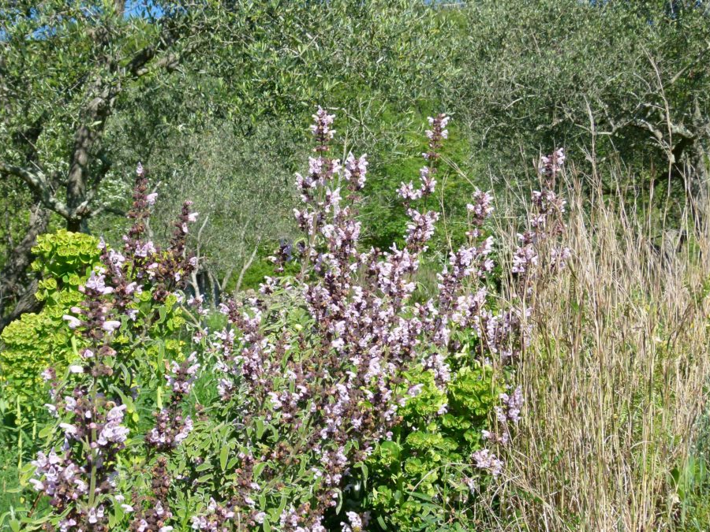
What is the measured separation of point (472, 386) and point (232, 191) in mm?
10690

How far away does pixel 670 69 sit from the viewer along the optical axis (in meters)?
9.35

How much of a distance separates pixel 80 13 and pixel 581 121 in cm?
617

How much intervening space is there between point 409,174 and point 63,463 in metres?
17.3

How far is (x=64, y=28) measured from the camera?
529 cm

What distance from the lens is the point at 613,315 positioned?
3.56 m

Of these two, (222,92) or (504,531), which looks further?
(222,92)

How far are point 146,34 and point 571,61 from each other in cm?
562

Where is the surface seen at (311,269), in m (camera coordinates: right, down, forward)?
(-0.21, 0.02, 3.41)

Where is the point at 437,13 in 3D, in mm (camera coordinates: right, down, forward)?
(825, -2541, 7146)

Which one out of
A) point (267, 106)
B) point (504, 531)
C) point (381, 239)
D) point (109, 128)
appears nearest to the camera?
point (504, 531)

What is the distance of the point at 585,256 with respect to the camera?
3540 millimetres

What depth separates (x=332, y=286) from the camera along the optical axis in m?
3.27

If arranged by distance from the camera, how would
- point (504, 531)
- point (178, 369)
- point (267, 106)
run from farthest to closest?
point (267, 106) → point (504, 531) → point (178, 369)

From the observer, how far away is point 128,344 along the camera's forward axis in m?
2.84

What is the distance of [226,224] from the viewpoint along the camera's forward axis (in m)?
14.4

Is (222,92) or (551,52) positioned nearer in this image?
(222,92)

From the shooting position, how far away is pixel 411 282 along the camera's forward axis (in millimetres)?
3704

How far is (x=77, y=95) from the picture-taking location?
5976 mm

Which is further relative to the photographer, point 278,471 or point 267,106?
point 267,106

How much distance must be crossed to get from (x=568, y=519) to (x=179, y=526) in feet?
5.60

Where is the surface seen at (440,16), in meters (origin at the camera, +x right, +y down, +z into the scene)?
(0.90, -2.62, 7.50)

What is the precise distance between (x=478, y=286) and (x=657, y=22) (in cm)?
664
